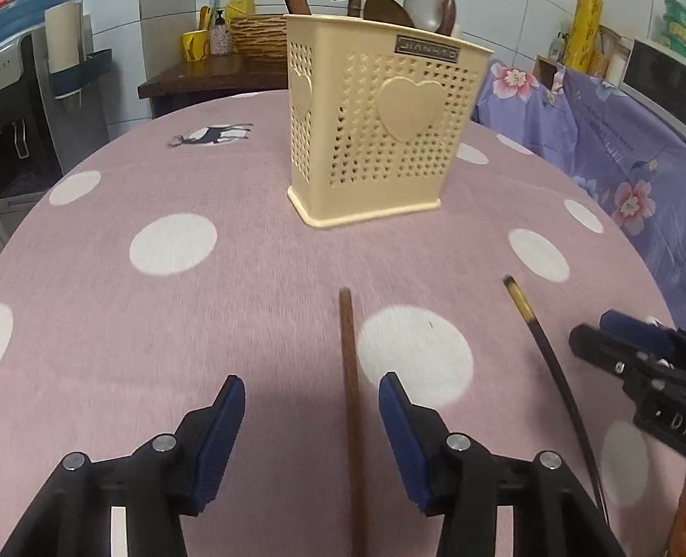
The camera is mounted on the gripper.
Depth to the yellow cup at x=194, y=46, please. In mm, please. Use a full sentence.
From the lens, the yellow cup at x=194, y=46 is about 741mm away.
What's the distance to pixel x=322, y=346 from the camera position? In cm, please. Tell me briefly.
The camera is separated from pixel x=322, y=346 by 17.9cm.
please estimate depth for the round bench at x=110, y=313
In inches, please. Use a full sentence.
The round bench at x=110, y=313 lies at roughly 6.8in from the camera.
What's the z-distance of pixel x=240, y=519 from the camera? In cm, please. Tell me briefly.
Pixel x=240, y=519 sits 11.0cm from the camera.
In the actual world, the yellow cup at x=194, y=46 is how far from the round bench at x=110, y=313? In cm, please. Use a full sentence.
The vector from the yellow cup at x=194, y=46 to the round bench at x=110, y=313 has a length of 98.9cm.
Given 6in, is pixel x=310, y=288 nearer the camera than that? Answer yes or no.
no
